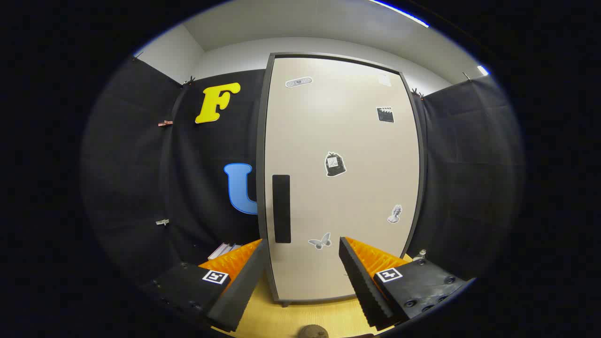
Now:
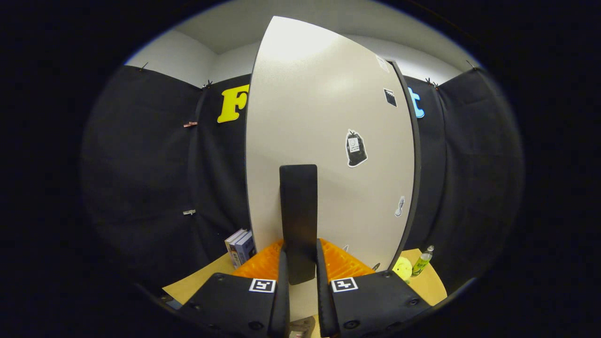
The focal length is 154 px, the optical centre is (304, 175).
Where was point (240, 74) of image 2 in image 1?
[224, 72]
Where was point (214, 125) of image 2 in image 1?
[191, 126]
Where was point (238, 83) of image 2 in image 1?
[222, 81]
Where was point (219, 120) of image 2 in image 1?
[197, 120]
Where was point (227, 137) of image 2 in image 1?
[205, 140]
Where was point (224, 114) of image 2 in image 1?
[203, 114]
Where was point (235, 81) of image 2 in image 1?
[218, 79]
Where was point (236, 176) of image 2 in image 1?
[212, 183]
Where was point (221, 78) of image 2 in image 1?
[204, 75]
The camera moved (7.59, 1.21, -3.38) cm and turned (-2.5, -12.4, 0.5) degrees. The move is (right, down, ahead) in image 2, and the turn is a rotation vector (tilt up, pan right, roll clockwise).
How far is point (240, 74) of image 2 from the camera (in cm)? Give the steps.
Same point in image 1: (224, 72)
Lens distortion: too large to triangulate
Depth: about 78.7 cm
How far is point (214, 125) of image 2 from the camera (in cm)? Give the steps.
Same point in image 1: (191, 126)
Lens distortion: too large to triangulate
Depth: about 82.4 cm
